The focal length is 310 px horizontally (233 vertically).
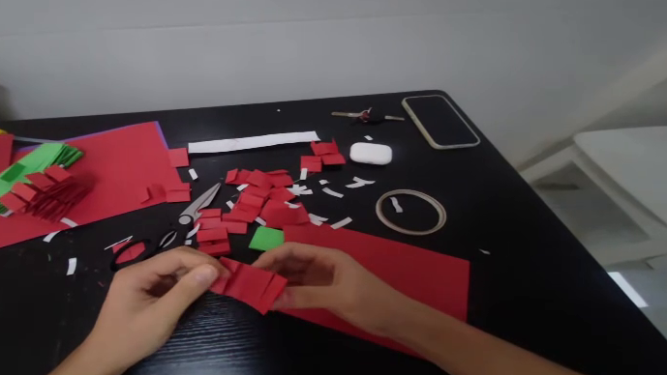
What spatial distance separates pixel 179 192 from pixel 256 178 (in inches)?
4.34

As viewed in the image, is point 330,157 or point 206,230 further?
point 330,157

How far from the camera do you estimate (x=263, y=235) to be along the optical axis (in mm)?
373

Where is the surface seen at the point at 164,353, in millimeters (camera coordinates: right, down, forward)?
(-281, 376, 473)

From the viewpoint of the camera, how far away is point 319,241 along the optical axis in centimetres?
38.1

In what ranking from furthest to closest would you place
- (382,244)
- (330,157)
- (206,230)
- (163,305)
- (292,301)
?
(330,157), (382,244), (206,230), (292,301), (163,305)

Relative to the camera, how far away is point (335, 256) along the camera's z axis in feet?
0.962

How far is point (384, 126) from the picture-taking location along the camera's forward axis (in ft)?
1.790

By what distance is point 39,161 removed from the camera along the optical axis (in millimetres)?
347

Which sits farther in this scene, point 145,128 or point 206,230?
point 145,128

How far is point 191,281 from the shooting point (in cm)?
21.5

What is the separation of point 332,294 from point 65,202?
0.363 metres

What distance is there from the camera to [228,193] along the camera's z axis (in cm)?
40.5

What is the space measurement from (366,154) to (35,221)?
475 mm

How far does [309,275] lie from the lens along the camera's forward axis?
307 millimetres

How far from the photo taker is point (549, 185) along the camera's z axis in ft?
5.417

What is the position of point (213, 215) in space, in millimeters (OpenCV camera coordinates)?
(-153, 49, 374)

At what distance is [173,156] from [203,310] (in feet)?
1.095

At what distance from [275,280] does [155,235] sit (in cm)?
19.9

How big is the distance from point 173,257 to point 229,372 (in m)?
0.475

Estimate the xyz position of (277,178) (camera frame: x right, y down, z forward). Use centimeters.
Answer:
(-7.9, -1.7, 43.1)

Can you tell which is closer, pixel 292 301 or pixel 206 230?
pixel 292 301

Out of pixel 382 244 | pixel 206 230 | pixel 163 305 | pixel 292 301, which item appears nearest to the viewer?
pixel 163 305
